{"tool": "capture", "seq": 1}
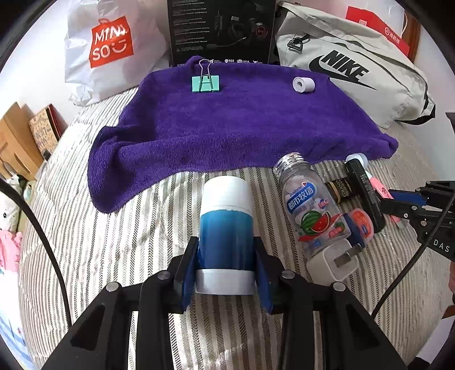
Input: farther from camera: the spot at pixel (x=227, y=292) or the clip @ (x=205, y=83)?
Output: clip @ (x=205, y=83)
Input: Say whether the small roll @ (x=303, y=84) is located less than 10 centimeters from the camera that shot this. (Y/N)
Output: N
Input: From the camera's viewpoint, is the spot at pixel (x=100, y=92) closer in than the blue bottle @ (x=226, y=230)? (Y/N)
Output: N
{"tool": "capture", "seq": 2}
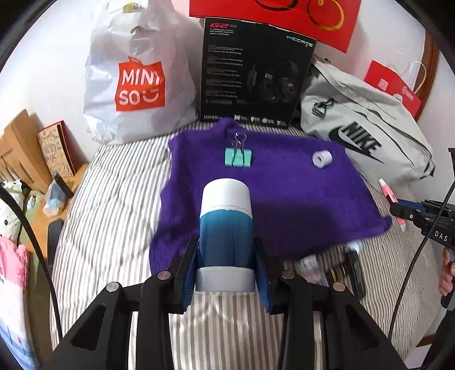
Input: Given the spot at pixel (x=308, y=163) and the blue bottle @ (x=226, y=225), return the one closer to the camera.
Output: blue bottle @ (x=226, y=225)
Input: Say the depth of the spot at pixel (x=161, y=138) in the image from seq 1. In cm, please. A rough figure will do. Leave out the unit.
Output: 18
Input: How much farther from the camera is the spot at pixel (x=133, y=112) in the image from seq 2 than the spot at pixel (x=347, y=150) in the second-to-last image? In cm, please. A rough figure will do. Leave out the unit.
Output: 9
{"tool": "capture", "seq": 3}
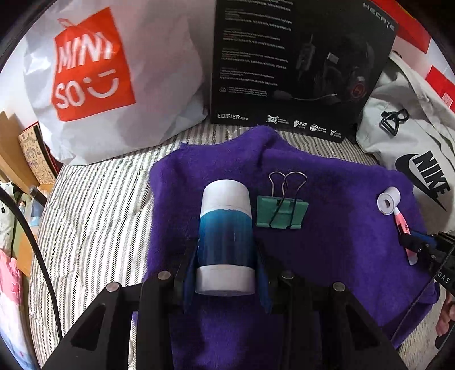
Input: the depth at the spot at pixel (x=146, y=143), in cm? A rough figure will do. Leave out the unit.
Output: 17
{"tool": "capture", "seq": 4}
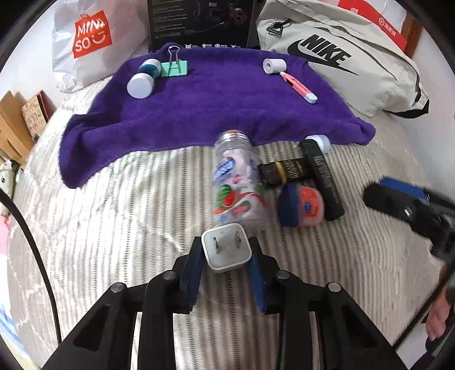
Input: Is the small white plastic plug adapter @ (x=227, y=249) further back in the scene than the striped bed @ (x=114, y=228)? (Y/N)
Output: N
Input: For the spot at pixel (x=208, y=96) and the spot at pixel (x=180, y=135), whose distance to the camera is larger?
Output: spot at pixel (x=208, y=96)
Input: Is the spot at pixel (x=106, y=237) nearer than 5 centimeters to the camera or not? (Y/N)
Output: N
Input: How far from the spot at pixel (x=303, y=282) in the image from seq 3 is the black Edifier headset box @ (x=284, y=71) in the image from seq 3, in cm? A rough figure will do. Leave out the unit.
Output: 19
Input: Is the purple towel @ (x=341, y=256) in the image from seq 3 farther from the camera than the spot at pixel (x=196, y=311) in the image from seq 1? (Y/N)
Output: Y
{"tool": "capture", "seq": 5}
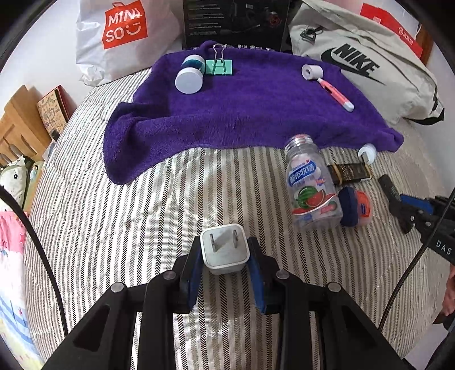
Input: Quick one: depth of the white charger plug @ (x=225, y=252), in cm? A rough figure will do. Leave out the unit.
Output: 10
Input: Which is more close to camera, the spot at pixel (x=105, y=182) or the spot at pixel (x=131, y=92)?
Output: spot at pixel (x=105, y=182)
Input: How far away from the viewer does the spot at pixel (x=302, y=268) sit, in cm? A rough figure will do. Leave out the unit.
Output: 12
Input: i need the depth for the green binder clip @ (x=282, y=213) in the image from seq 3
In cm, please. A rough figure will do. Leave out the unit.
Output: 14
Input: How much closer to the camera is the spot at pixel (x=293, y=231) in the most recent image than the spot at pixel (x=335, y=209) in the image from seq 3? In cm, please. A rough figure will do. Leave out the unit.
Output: 3
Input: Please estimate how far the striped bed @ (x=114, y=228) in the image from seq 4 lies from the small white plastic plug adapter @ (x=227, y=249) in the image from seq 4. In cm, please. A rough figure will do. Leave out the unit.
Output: 10
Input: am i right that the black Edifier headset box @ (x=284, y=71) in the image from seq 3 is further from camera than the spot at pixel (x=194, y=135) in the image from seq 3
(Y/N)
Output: N
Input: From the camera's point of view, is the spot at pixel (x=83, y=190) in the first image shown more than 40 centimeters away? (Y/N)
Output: N
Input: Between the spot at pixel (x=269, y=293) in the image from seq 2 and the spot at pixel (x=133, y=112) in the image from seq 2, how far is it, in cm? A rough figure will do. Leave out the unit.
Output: 30
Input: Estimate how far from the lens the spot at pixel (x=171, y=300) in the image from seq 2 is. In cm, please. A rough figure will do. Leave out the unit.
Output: 6
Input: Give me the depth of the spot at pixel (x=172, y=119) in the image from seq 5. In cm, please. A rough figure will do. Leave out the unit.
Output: 13
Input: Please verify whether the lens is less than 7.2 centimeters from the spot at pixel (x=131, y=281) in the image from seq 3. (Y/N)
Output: N
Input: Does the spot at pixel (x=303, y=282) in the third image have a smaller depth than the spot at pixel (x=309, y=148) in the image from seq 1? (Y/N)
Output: Y
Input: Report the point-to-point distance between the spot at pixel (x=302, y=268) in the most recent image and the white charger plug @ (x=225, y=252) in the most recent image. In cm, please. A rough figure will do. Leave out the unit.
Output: 7
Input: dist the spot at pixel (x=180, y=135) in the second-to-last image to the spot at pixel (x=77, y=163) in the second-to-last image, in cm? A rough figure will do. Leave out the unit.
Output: 11
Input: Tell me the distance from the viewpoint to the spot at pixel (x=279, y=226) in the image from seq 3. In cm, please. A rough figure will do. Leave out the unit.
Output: 14
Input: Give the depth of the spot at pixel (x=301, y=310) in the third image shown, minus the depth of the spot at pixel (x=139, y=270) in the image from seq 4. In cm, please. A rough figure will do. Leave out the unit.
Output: -6
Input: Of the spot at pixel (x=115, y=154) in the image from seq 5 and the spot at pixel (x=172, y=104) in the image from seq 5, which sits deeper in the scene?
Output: spot at pixel (x=172, y=104) in the image from seq 5
